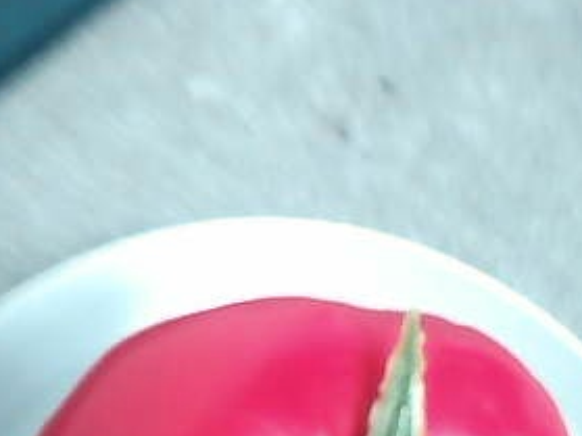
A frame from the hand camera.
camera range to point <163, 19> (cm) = 29
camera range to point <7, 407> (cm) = 20
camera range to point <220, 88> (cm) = 28
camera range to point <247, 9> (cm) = 30
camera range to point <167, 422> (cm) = 10
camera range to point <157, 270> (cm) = 22
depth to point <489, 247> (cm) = 26
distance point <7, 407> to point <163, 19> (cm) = 13
